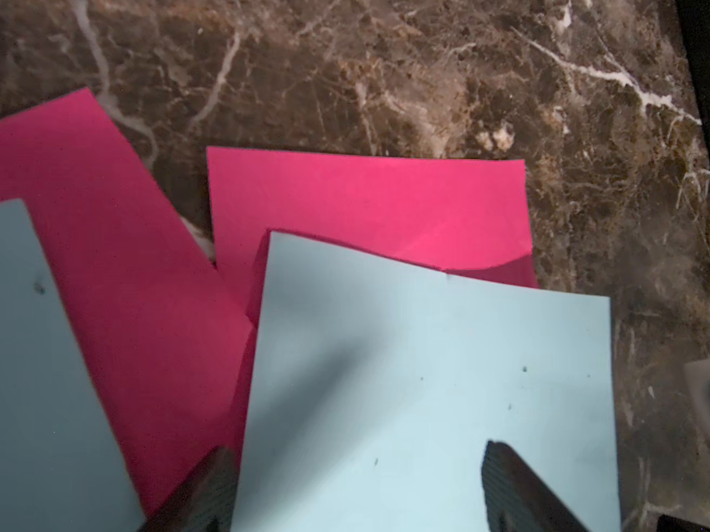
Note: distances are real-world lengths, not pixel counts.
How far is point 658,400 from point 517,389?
0.460 feet

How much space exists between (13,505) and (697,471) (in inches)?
13.95

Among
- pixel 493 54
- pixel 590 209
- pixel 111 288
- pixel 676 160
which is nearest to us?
pixel 111 288

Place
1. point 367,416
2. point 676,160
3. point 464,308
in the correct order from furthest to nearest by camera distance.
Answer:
1. point 676,160
2. point 464,308
3. point 367,416

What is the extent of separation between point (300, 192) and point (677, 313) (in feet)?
0.934

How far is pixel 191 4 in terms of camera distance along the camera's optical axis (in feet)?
0.363

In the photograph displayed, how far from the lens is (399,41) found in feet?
0.499

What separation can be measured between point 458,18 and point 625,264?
0.564 ft

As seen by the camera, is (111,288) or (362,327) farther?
(362,327)

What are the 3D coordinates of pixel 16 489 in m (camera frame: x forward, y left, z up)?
(0.082, 0.075, -0.047)

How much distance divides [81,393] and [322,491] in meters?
0.072

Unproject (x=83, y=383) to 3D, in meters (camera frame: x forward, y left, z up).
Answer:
(0.089, 0.066, -0.027)

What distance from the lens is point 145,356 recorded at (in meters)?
0.096

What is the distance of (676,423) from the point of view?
239 millimetres

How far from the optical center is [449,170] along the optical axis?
157 mm

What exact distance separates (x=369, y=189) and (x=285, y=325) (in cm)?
5.6

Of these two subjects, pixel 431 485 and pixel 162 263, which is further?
pixel 431 485

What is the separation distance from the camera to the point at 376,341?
12.8cm

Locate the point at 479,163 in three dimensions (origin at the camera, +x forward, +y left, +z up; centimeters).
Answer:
(16.6, -5.7, 4.4)

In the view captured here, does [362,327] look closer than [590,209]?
Yes

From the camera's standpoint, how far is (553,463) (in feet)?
0.553

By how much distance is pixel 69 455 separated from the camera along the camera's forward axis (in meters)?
0.087

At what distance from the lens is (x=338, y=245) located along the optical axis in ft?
0.412
